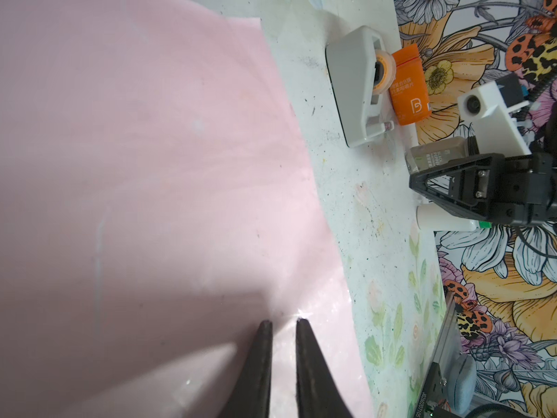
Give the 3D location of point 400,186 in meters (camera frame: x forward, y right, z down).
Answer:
(0.405, 0.215, -0.038)

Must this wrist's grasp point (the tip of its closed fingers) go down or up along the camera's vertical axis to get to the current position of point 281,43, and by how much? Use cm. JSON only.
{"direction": "up", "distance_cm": 19.7}

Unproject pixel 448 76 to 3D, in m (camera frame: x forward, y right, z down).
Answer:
(0.485, 0.365, -0.266)

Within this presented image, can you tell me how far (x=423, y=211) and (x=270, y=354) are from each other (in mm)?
467

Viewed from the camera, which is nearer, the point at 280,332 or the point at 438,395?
the point at 280,332

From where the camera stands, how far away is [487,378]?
597 millimetres

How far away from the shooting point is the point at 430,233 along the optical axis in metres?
0.504

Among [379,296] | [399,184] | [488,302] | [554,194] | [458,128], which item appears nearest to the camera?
[554,194]

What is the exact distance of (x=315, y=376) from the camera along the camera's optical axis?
2.65 inches

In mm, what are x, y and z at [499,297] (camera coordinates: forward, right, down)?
(534, 511, 192)

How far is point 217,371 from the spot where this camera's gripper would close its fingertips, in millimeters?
27

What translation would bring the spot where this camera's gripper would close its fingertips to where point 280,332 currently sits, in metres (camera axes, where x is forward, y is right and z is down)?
(0.007, -0.001, 0.002)

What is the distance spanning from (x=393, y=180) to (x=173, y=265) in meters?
0.388

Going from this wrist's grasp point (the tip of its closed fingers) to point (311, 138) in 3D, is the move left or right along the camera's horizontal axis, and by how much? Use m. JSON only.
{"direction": "right", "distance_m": 0.033}

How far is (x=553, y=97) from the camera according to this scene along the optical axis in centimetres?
39.6

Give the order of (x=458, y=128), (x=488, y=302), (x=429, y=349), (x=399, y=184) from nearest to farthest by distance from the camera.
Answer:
(x=399, y=184), (x=429, y=349), (x=458, y=128), (x=488, y=302)

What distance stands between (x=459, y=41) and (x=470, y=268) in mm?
472

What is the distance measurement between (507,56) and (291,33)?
1.527 ft

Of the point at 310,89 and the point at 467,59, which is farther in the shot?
the point at 467,59

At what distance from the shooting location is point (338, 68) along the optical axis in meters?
0.265

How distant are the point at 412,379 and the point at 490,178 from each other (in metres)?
0.319

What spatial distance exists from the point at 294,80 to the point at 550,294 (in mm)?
658

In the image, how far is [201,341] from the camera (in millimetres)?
79

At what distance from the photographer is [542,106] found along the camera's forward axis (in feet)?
1.338

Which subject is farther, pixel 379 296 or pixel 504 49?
pixel 504 49

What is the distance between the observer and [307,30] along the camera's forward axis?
25.1cm

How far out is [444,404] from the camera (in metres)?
0.404
